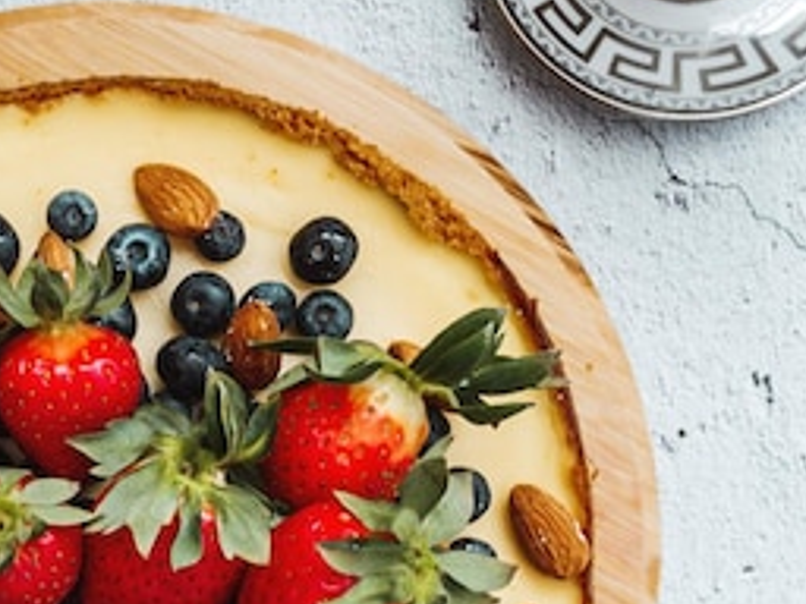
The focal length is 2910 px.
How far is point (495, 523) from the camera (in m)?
0.76
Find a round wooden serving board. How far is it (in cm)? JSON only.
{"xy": [272, 80], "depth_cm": 78.1}
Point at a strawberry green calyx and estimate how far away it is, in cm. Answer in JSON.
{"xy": [436, 366], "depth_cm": 70.5}
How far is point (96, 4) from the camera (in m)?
0.78
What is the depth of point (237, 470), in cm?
70.2
